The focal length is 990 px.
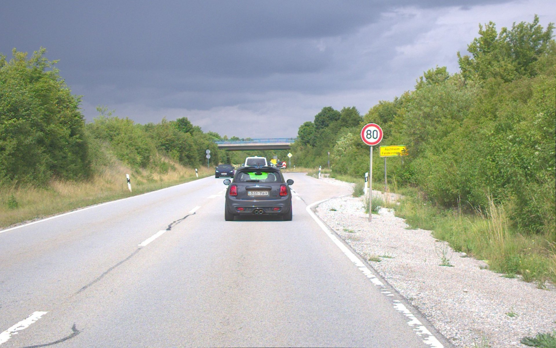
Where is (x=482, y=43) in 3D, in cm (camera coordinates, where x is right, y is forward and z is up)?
(1105, 5329, 679)

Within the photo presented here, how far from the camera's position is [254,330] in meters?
8.95

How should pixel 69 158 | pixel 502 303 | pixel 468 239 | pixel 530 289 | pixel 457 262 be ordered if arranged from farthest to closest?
pixel 69 158 → pixel 468 239 → pixel 457 262 → pixel 530 289 → pixel 502 303

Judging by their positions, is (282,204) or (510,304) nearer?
(510,304)

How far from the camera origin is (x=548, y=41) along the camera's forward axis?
4876cm

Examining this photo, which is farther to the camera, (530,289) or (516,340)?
(530,289)

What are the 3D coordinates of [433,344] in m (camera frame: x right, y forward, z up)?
(1.33, 8.36, -1.46)

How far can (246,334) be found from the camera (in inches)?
348

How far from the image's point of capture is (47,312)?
1014 cm

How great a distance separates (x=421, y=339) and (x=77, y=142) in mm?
45633

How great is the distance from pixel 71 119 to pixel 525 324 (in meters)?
44.8

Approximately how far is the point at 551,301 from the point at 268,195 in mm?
12902

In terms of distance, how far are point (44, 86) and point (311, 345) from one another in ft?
136

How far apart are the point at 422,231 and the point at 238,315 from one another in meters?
15.1

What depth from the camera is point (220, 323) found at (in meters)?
9.50

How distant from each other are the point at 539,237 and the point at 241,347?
38.6ft

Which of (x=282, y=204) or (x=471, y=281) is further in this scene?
(x=282, y=204)

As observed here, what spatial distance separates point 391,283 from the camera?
1250cm

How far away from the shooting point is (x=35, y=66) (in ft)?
159

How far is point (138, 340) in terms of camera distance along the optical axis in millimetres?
8568

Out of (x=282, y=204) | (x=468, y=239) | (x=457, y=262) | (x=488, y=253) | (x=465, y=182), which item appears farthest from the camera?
(x=465, y=182)

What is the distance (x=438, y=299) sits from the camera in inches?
443

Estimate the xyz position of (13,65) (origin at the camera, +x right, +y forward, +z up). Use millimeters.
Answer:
(-11800, 44607, 4686)
